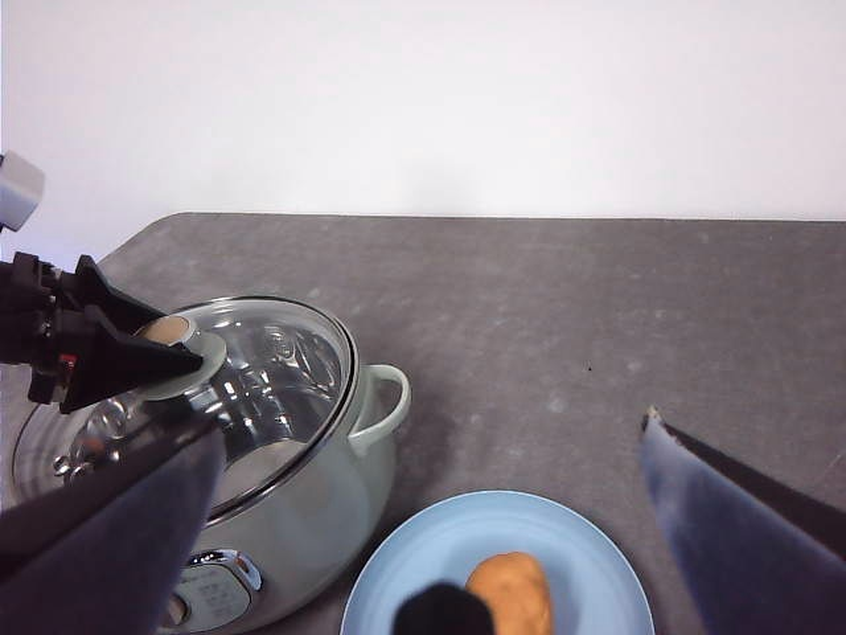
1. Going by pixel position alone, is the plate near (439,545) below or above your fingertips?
below
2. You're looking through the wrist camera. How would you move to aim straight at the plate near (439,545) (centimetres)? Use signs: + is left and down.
(-0.5, 25.3)
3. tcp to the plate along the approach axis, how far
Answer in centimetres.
24.2
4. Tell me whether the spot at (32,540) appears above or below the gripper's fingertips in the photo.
below
